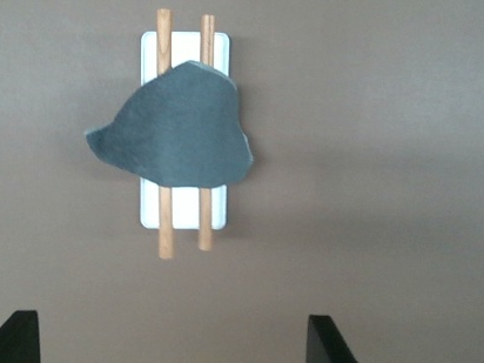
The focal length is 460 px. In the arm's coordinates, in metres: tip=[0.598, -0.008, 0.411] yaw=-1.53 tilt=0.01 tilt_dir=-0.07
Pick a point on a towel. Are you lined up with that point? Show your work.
Towel: at (175, 128)
Going straight down, the gripper lands at: (195, 194)
Error right in the picture ≈ -0.016 m
Error up in the picture ≈ 0.081 m
Picture right, in the arm's axes = (cos(yaw), sin(yaw)) = (cos(-1.53), sin(-1.53)) = (0.041, -0.999)
Picture up, in the arm's axes = (-sin(yaw), cos(yaw)) = (0.999, 0.041)
Move = error right * picture right + error up * picture up = -0.016 * (0.041, -0.999) + 0.081 * (0.999, 0.041) = (0.080, 0.019) m
Target = tip + move = (0.598, -0.008) + (0.080, 0.019) = (0.678, 0.011) m
Distance to move = sqrt(0.080^2 + 0.019^2) = 0.082 m
Lined up (within 0.02 m)? 0.082 >= 0.02, so no
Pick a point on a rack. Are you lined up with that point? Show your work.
Rack: at (185, 207)
Going straight down, the gripper lands at: (195, 194)
Error right in the picture ≈ -0.014 m
Error up in the picture ≈ -0.016 m
Picture right, in the arm's axes = (cos(yaw), sin(yaw)) = (cos(-1.53), sin(-1.53)) = (0.041, -0.999)
Picture up, in the arm's axes = (-sin(yaw), cos(yaw)) = (0.999, 0.041)
Move = error right * picture right + error up * picture up = -0.014 * (0.041, -0.999) + (-0.016) * (0.999, 0.041) = (-0.017, 0.013) m
Target = tip + move = (0.598, -0.008) + (-0.017, 0.013) = (0.581, 0.005) m
Distance to move = sqrt((-0.017)^2 + 0.013^2) = 0.021 m
Lined up (within 0.02 m)? 0.021 >= 0.02, so no
